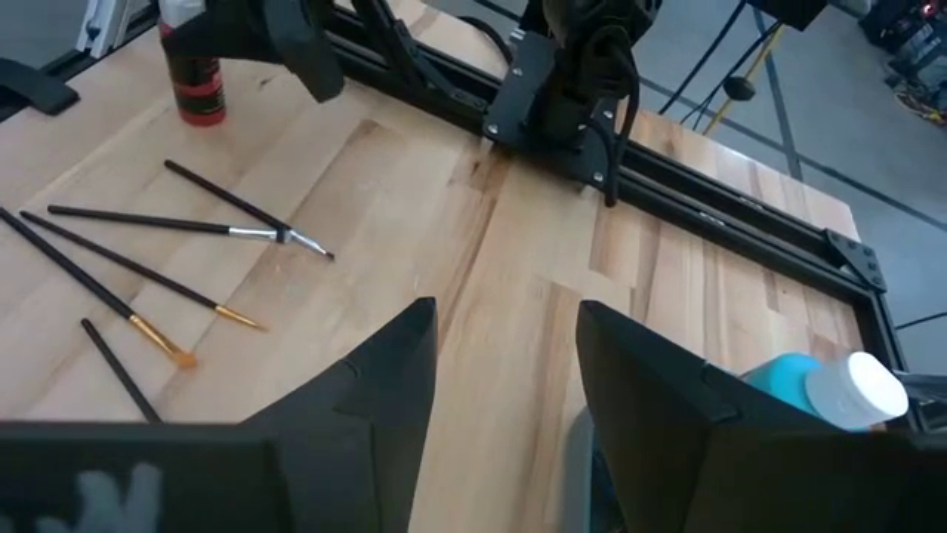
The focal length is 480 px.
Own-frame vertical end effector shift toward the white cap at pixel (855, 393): Down.
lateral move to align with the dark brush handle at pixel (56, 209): 10.6 inches to the left.
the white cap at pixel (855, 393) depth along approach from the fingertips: 2.6 inches.
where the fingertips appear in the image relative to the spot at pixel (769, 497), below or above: Above.
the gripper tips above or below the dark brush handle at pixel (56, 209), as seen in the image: Below.
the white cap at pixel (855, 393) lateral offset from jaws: 5.7 inches to the right.
